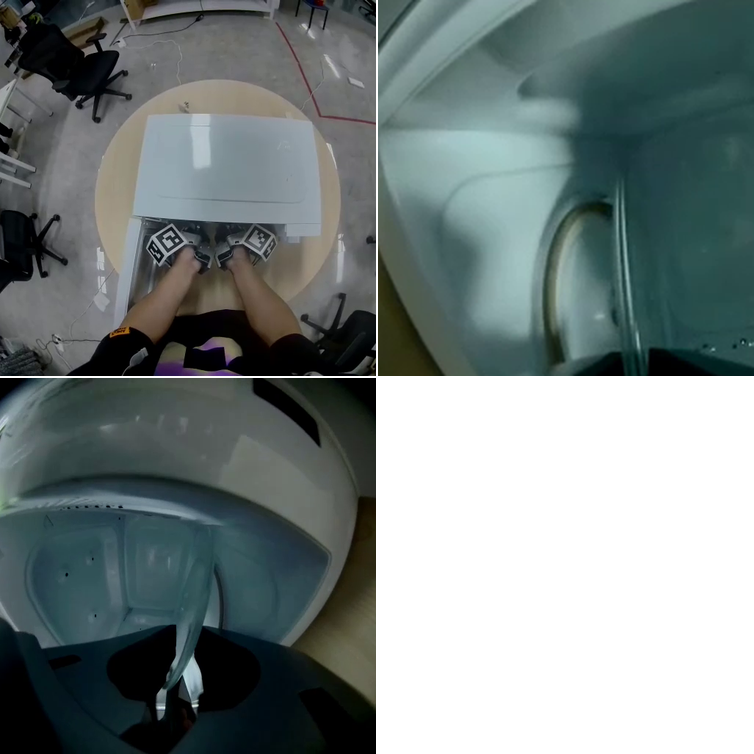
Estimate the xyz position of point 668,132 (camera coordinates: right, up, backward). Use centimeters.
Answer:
(11.0, 6.3, -26.6)

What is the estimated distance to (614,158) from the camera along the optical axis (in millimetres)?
259

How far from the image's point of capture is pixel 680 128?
0.848 feet

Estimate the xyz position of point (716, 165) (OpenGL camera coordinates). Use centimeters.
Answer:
(16.1, 2.9, -24.9)

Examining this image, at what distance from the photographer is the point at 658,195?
27.7 cm

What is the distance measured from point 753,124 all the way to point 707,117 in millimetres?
51

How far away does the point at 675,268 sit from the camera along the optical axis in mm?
267

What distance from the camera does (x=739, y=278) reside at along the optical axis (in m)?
0.234

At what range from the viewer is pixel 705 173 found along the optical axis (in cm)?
25.4

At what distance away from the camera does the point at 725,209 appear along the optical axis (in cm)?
24.4

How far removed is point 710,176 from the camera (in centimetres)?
25.2

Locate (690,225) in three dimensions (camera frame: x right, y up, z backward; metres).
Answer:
(0.139, -0.041, -0.261)

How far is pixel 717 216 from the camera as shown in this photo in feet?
0.816
